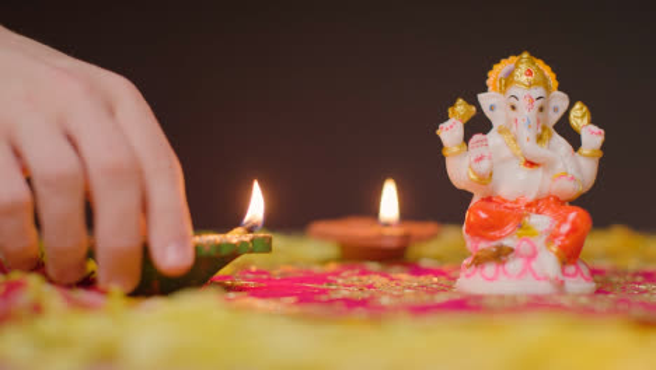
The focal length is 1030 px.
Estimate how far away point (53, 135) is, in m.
0.389
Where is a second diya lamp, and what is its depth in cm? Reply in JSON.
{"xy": [374, 231], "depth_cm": 63.6}
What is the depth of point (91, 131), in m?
0.389
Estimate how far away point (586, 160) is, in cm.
48.8
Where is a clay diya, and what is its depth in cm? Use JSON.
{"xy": [210, 252], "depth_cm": 41.1}
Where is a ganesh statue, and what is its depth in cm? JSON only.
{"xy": [522, 184], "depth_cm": 48.0}
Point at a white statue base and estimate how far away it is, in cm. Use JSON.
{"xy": [523, 268], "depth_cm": 46.0}
